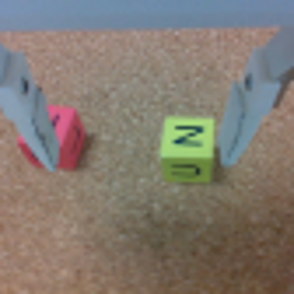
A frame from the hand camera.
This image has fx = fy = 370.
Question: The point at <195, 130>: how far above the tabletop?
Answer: About 3.4 centimetres

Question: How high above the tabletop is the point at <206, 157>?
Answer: About 3.3 centimetres

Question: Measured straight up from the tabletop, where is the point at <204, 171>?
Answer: About 1.7 centimetres

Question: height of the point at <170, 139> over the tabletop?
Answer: About 3.4 centimetres

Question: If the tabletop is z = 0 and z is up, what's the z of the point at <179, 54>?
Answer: About 0.0 centimetres

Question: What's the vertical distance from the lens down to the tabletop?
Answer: About 24.1 centimetres

